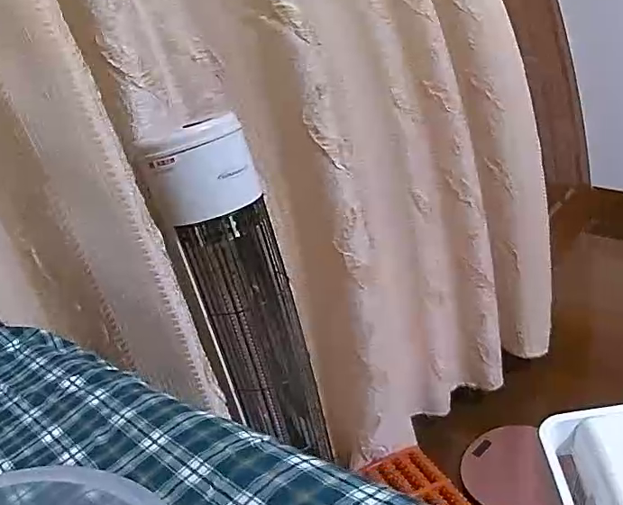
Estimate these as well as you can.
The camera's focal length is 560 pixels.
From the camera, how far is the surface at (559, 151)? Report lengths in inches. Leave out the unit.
79.6
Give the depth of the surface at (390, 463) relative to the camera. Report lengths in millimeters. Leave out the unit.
1061
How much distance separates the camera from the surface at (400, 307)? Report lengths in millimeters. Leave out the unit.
1050
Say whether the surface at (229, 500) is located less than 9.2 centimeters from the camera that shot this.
No.
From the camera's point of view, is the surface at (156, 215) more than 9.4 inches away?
Yes.
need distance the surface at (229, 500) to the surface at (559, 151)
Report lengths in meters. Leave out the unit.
2.143
